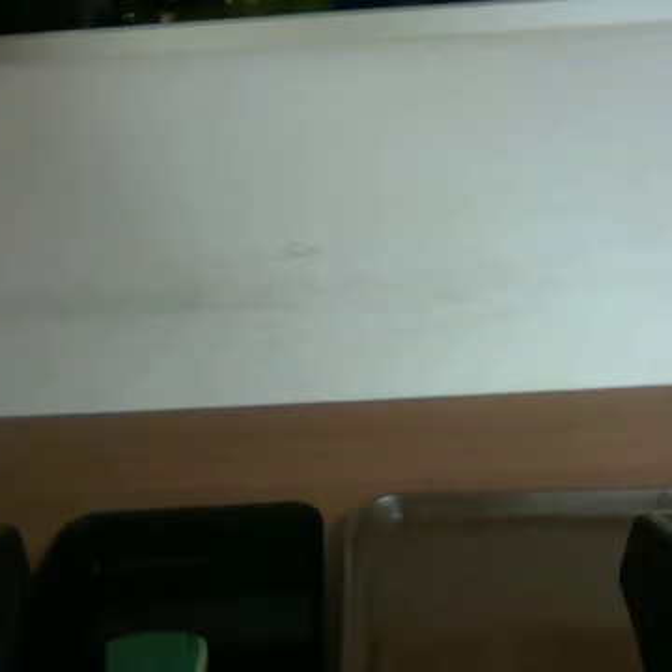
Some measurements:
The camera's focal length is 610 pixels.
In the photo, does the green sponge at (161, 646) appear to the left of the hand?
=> Yes
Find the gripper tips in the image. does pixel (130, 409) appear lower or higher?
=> Higher
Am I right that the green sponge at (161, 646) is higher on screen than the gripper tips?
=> No
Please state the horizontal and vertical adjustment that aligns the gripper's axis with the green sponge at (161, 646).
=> Left by 9.5 centimeters, down by 23.4 centimeters
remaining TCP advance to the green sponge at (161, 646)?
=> 15.7 centimeters
